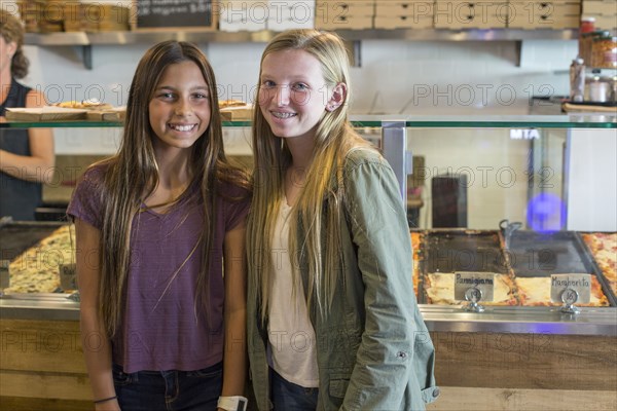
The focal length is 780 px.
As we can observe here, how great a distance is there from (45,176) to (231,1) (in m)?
2.33

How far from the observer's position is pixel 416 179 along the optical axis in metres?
2.33

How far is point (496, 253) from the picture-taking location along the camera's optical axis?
7.52 ft

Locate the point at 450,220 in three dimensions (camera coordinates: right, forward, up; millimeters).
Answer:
(485, 2654, -51)

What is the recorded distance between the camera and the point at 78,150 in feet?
16.6

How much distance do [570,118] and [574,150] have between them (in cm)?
84

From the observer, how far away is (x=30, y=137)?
258cm

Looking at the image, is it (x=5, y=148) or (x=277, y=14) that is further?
(x=277, y=14)

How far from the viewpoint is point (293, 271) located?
66.1 inches

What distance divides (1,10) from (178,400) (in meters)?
2.02

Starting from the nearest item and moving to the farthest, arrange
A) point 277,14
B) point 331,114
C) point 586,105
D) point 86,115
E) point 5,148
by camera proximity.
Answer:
point 331,114 → point 86,115 → point 5,148 → point 586,105 → point 277,14

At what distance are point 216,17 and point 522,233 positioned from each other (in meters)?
2.79

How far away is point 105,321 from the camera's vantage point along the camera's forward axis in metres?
1.81

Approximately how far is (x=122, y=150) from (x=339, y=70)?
0.53 metres

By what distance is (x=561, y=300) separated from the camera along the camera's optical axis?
202cm

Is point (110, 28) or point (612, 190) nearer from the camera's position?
point (612, 190)

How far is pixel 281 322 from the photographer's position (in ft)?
5.65

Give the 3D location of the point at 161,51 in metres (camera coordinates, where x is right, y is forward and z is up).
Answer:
(-0.33, 1.74, 0.34)

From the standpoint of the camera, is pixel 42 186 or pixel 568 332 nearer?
pixel 568 332

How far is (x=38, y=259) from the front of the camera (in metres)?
2.39

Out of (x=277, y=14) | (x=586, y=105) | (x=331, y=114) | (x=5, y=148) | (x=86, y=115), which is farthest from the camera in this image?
(x=277, y=14)

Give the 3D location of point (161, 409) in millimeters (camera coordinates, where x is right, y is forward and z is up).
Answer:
(-333, 1774, -464)

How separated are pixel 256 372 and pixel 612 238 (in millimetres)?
1269
